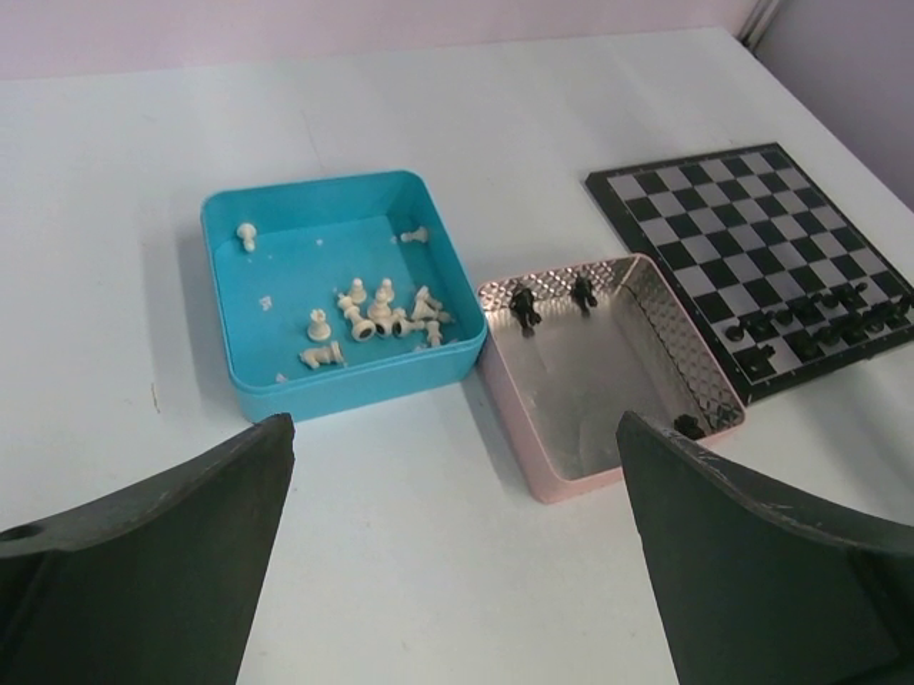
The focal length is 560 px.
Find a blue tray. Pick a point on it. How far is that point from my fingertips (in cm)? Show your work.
Where the fingertips would meet: pixel (454, 413), depth ≈ 14.9 cm
Blue tray: pixel (329, 231), depth ≈ 50.2 cm
Ahead = object depth - fingertip depth = 50.2 - 14.9 = 35.3 cm
Right of the fingertips ≈ -11.8 cm
Down from the fingertips ≈ -12.1 cm
Distance = √(ahead² + right² + down²) = √(35.3² + (-11.8)² + (-12.1)²) = 39.1 cm
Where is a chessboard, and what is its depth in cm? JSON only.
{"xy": [791, 298], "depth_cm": 54.1}
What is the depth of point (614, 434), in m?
0.44
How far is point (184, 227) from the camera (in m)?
0.48
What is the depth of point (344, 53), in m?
0.64
